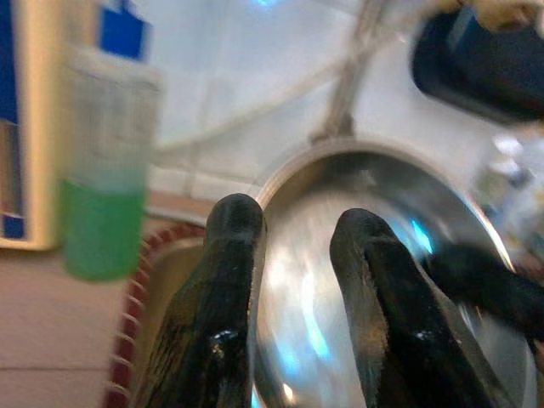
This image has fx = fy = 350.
Given the surface at column 56, row 238 and the surface at column 287, row 230, return the one closer to the camera.
The surface at column 287, row 230.
Given the surface at column 487, row 24 and the surface at column 116, row 371, return the one closer to the camera.
The surface at column 116, row 371.
Given the surface at column 530, row 18 and the surface at column 54, row 359, return the one closer to the camera.
The surface at column 54, row 359.
How far away does the surface at column 114, row 111 sit from the point where this was shot (centimetres)?
21.6 cm.
Distance from the surface at column 54, row 359 to the surface at column 287, row 230 (centimetres)?
16.7 cm.
How far from the surface at column 114, row 111 is the surface at column 487, row 24 (centimetres)?
28.1 cm.
